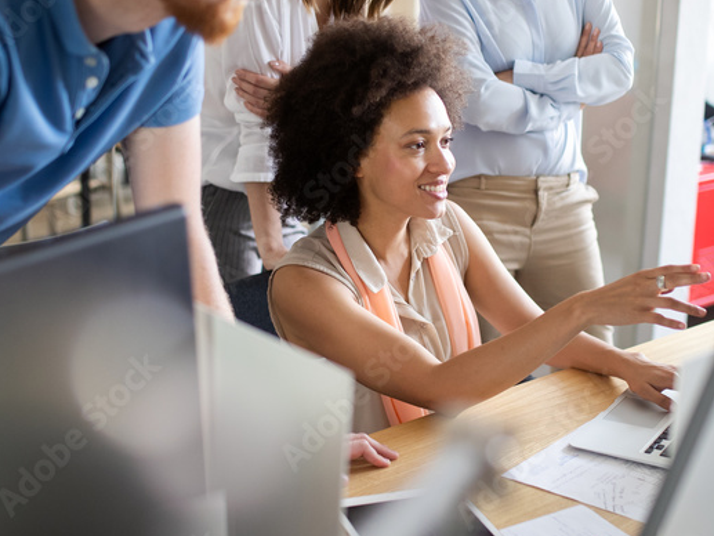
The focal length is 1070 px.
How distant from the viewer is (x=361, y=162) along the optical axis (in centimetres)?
183

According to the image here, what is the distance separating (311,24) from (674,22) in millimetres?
1607

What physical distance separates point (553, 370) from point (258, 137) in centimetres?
77

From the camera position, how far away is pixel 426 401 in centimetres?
169

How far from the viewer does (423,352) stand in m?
1.69

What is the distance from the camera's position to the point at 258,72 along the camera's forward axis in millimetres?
2207

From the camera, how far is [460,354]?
5.56 feet

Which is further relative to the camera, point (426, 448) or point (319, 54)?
point (319, 54)

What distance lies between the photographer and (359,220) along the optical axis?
72.9 inches

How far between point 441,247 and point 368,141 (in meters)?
0.25

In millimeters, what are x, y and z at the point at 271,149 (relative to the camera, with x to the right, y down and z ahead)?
(-155, -215, 1958)

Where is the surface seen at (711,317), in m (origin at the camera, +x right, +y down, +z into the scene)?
(1.42, 0.20, 4.22)

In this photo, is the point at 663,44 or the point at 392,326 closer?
the point at 392,326

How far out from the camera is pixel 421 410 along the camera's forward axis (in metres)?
1.81

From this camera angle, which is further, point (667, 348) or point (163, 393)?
point (667, 348)

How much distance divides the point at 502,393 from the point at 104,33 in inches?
35.1

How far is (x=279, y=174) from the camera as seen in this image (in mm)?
1911

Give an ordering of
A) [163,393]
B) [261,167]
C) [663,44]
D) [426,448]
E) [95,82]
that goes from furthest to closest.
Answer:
1. [663,44]
2. [261,167]
3. [426,448]
4. [95,82]
5. [163,393]

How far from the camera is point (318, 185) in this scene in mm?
1866

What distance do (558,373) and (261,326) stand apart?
1.68 feet

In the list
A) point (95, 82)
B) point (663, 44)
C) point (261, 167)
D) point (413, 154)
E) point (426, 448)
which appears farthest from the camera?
point (663, 44)

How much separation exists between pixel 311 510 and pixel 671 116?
298 cm

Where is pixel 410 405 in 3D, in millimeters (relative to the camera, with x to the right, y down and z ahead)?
(90, 226, 1789)
